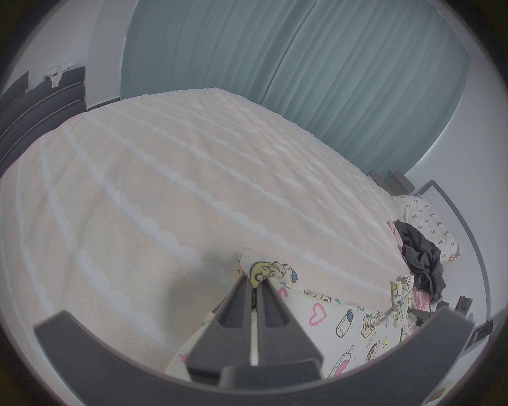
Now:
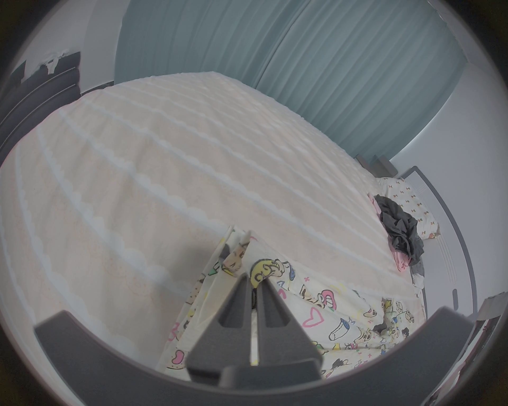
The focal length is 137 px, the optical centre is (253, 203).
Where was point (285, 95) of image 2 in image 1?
[292, 111]
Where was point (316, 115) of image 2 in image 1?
[327, 130]
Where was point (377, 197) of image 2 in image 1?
[397, 224]
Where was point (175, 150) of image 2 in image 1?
[128, 208]
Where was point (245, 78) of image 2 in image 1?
[250, 94]
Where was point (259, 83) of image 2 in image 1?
[264, 98]
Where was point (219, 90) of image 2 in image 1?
[216, 108]
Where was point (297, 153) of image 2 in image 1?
[308, 186]
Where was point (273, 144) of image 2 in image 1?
[276, 177]
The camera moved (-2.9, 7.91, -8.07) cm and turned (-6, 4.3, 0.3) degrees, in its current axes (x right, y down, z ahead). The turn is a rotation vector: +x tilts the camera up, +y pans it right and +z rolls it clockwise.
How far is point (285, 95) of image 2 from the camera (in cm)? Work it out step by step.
In image 1: (292, 111)
Lens distortion: too large to triangulate
Depth: about 97.1 cm
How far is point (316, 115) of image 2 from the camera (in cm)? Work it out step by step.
In image 1: (327, 130)
Lens distortion: too large to triangulate
Depth: about 105.4 cm
